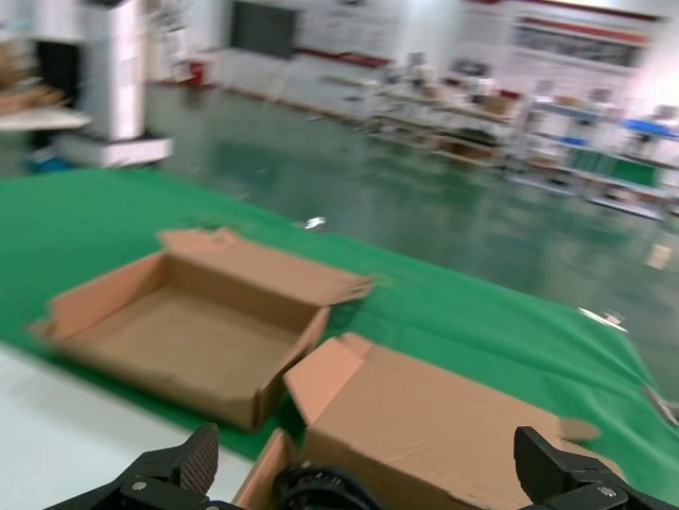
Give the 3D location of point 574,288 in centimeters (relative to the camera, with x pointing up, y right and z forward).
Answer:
(-23.2, 176.1, 312.4)

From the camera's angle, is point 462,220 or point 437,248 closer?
point 437,248

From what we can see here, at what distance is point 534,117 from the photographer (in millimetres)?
5516

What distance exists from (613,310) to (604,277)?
24.93 inches

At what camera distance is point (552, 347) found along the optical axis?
65.6 centimetres

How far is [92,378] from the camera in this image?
40.8cm

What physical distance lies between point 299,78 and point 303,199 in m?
3.298

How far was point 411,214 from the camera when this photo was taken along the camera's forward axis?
12.939ft

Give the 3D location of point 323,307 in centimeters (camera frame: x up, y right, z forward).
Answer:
(-6.1, -2.3, 51.4)

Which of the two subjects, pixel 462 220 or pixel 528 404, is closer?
pixel 528 404

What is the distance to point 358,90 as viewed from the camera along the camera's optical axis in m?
6.014

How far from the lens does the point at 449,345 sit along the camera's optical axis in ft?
1.960

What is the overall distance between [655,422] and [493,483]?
13.19 inches

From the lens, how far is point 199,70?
6.447m

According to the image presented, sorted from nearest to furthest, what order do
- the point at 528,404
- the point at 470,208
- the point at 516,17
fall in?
the point at 528,404 < the point at 470,208 < the point at 516,17

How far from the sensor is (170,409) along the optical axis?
0.391 meters

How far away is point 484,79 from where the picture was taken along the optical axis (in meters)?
5.585

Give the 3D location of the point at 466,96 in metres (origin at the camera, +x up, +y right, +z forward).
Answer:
(2.223, 1.714, 5.696)

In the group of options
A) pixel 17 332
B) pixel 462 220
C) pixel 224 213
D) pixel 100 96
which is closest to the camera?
pixel 17 332

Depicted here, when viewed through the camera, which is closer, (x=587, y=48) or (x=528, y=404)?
(x=528, y=404)

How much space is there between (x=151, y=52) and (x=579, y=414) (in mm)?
6194

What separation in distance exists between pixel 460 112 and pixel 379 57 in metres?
1.374

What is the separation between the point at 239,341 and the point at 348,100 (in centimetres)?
610.7
